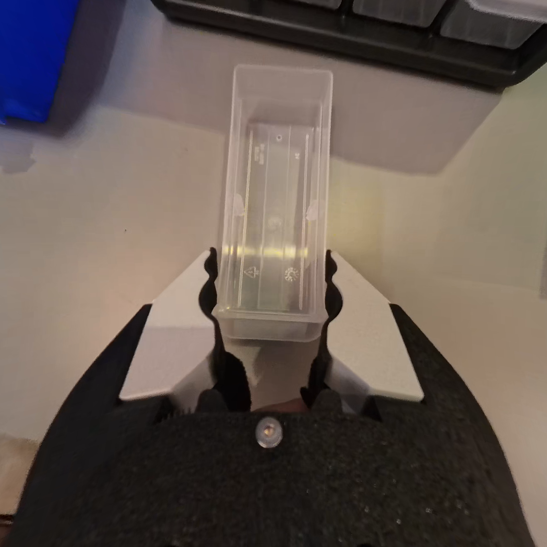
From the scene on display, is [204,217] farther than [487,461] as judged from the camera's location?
Yes

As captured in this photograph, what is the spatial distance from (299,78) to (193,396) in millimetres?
186

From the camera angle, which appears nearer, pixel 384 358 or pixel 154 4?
pixel 384 358

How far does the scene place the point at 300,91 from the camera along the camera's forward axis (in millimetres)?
153

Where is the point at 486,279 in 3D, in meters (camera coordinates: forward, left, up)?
(0.165, -0.153, -0.004)

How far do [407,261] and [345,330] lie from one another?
116 millimetres

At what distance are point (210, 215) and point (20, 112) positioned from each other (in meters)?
0.134

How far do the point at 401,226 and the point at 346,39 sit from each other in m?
0.132

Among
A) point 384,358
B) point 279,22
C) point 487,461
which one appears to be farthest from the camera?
point 279,22

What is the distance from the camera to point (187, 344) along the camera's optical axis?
7.4 centimetres

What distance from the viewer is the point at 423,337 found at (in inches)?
2.99

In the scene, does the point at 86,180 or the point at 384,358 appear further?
the point at 86,180

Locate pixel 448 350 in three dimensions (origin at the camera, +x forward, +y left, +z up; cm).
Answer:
(16.2, -12.3, -5.4)

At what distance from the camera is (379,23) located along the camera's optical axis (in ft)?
0.503

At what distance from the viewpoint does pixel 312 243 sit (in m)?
0.162

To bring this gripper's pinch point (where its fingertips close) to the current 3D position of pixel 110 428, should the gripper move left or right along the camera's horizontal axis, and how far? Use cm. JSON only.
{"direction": "left", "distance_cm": 3.7}

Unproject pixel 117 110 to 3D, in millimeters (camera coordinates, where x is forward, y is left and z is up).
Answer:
(166, 113, 118)

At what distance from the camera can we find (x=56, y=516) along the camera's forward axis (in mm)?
41

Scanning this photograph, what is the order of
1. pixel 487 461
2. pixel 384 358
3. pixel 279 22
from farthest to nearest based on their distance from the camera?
pixel 279 22 > pixel 384 358 > pixel 487 461

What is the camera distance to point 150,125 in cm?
16.6

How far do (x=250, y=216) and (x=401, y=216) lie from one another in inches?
4.31

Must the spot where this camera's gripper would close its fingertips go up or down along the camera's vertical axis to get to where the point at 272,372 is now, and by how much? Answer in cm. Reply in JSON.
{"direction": "down", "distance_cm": 8.3}

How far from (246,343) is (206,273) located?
72 millimetres

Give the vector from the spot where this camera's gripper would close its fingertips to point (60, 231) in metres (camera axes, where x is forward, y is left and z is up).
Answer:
(0.007, 0.147, 0.014)

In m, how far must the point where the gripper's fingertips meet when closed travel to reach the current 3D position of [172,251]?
0.071

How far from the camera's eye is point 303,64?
0.172 m

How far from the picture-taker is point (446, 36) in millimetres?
153
